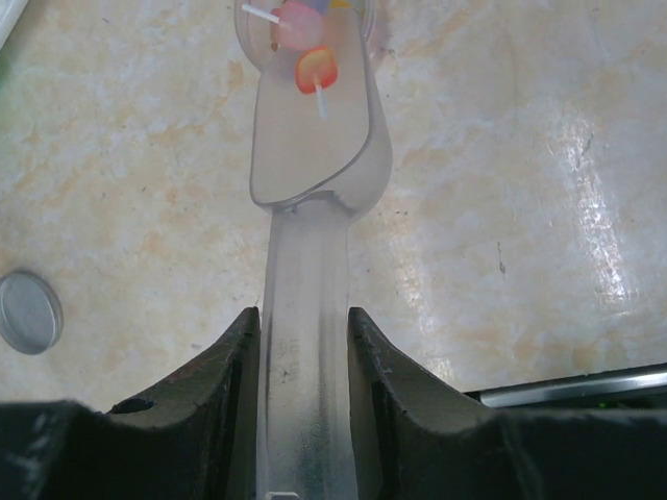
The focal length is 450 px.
The spot at pixel <556, 29> has a depth from the camera of 27.7 cm.
In the comparison between the spot at pixel <367, 439> and the spot at pixel <22, 80>, the closer to the camera is the spot at pixel <367, 439>.
The distance from the camera to the spot at pixel <560, 205> is 29.4 cm.
The spot at pixel <22, 80> and the spot at pixel <112, 106> are 10.2 cm apart.
Between the spot at pixel <129, 299> and the spot at pixel <556, 29>, the distance is 39.2 cm.
